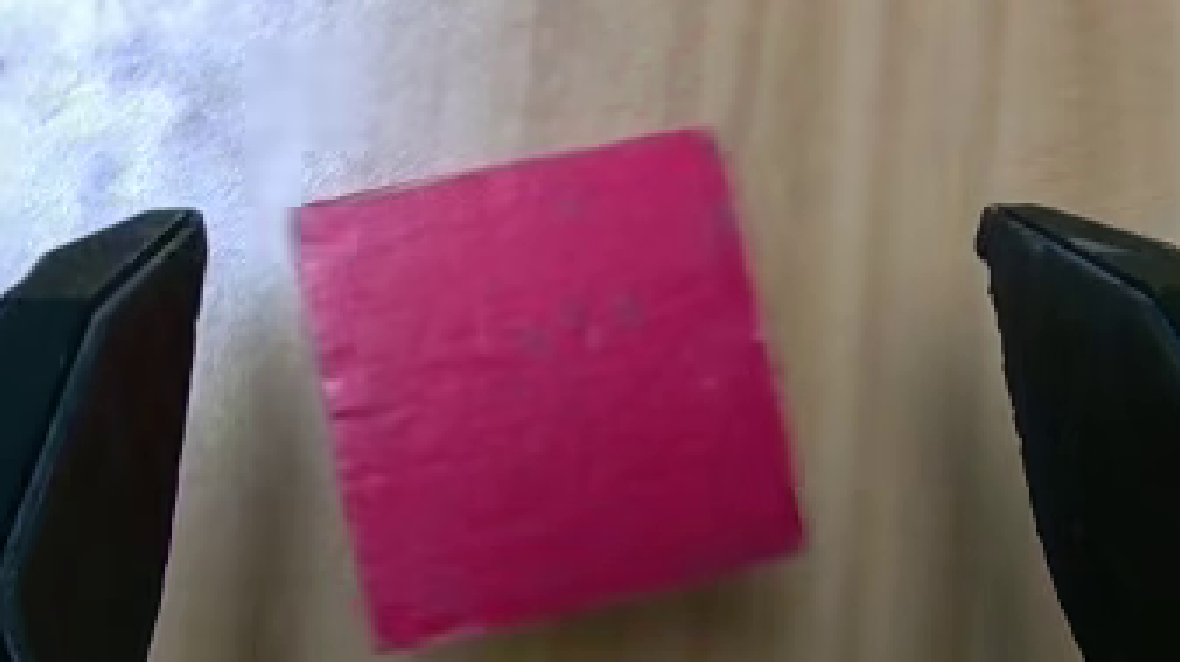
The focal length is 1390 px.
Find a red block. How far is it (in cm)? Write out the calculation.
Location: (547, 376)
Endpoints: (504, 166), (594, 606)
Span in pixels = √((594 - 504)² + (606 - 166)²) = 449 px
Actual span ≈ 3.8 cm
Depth = focal length · actual span / span in pixels = 1390 · 3.8 / 449 = 11.8 cm
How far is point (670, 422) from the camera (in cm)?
11.7
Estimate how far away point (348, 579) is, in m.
0.152
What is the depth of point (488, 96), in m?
0.161
